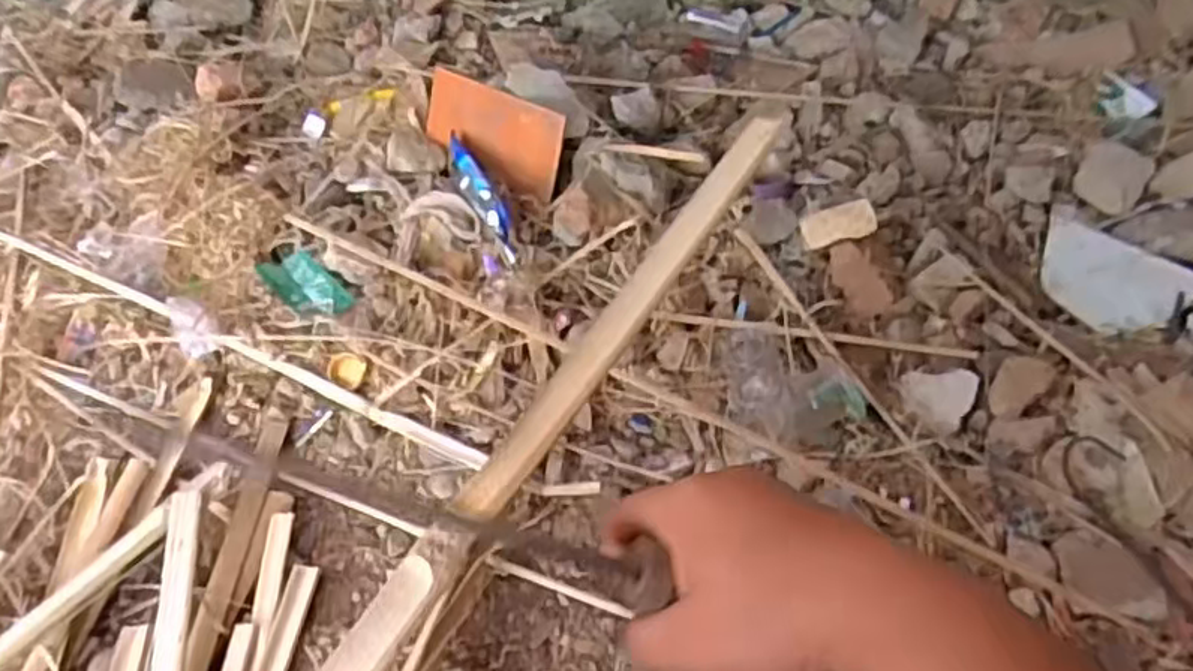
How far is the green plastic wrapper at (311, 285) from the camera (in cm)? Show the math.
Edges: (273, 259), (338, 314)
True span: about 9.4 cm
Span in the image = sqrt((338 - 273)^2 + (314 - 259)^2) = 85 px
Focal length: about 900 px
Distance = focal length * true span / span in the image = 900 * 9.4 / 85 = 99.5 cm
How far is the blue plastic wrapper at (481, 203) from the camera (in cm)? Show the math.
Edges: (448, 145), (516, 251)
True span: about 14.3 cm
Span in the image = sqrt((516 - 448)^2 + (251 - 145)^2) = 126 px
Distance = focal length * true span / span in the image = 900 * 14.3 / 126 = 102.1 cm
